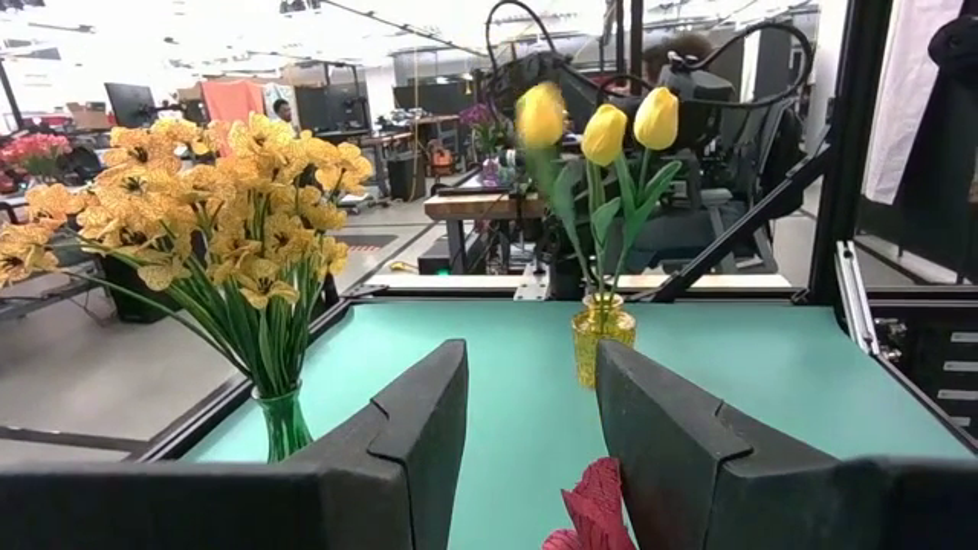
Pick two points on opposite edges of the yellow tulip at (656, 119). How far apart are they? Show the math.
Actual size: about 3.6 cm
Edge pixels: (634, 119), (677, 119)
Apparent size = 677 - 634 = 43 px
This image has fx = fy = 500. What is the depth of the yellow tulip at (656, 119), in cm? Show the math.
Depth = focal length * actual size / apparent size = 500 * 3.6 / 43 = 41.9 cm
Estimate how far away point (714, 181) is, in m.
2.154
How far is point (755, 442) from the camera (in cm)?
6.3
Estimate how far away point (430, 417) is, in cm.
6.9
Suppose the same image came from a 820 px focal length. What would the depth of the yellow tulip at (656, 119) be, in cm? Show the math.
Depth = focal length * actual size / apparent size = 820 * 3.6 / 43 = 68.7 cm
